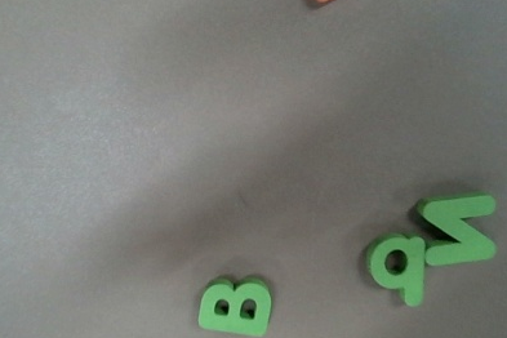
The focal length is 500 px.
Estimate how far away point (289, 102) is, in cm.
21.4
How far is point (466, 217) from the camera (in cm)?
21.8
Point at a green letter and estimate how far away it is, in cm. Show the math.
Position in the image: (226, 311)
Edges: (202, 299), (269, 308)
Size in pixels = sqrt((269 - 202)^2 + (308 - 299)^2) = 68 px
Physical size ≈ 3.1 cm
Depth = focal length * physical size / size in pixels = 500 * 3.1 / 68 = 22.8 cm
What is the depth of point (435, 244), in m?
0.223
